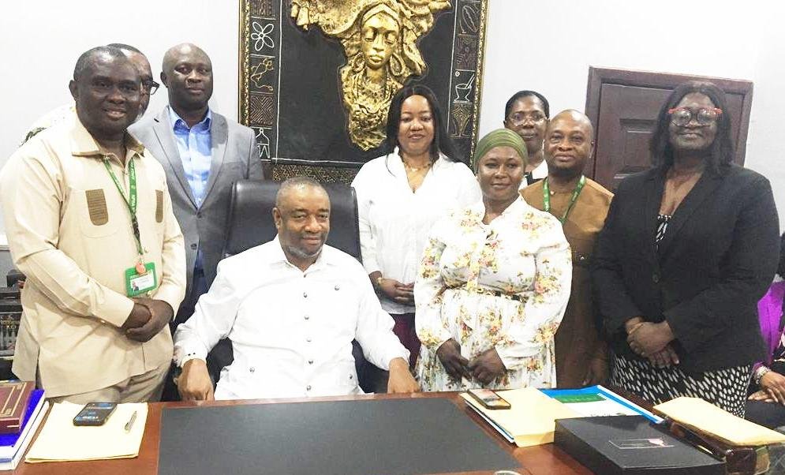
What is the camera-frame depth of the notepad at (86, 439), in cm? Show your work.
Edges: (38, 433), (144, 432)
Real size parallel to the image plane ≈ 21.8 cm
Size in the image = √((144 - 38)² + (433 - 432)²) = 106 px
Focal length ≈ 640 px
Distance = focal length · real size / size in the image = 640 · 21.8 / 106 = 131.6 cm
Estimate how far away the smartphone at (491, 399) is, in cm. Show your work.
Edges: (466, 392), (510, 408)
Real size parallel to the image plane ≈ 12.0 cm
Size in the image = √((510 - 466)² + (408 - 392)²) = 47 px
Distance = focal length · real size / size in the image = 640 · 12.0 / 47 = 163.4 cm
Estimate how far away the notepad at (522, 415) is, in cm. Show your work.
Edges: (459, 394), (578, 416)
Real size parallel to the image plane ≈ 29.0 cm
Size in the image = √((578 - 459)² + (416 - 394)²) = 121 px
Distance = focal length · real size / size in the image = 640 · 29.0 / 121 = 153.4 cm
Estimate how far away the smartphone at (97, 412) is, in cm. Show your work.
Edges: (73, 424), (117, 403)
Real size parallel to the image plane ≈ 10.8 cm
Size in the image = √((117 - 73)² + (424 - 403)²) = 49 px
Distance = focal length · real size / size in the image = 640 · 10.8 / 49 = 141.1 cm
